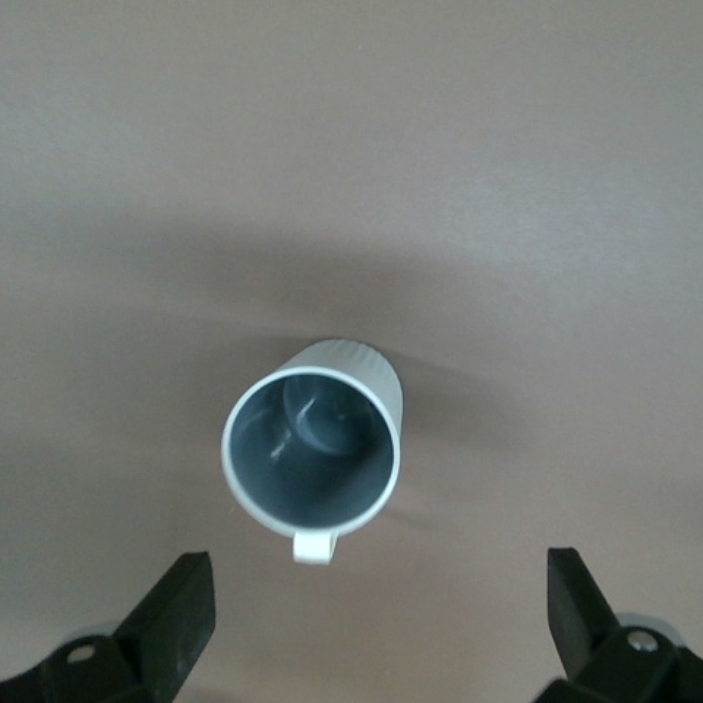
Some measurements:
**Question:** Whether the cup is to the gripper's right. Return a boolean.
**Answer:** false

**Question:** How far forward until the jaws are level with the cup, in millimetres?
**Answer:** 177 millimeters

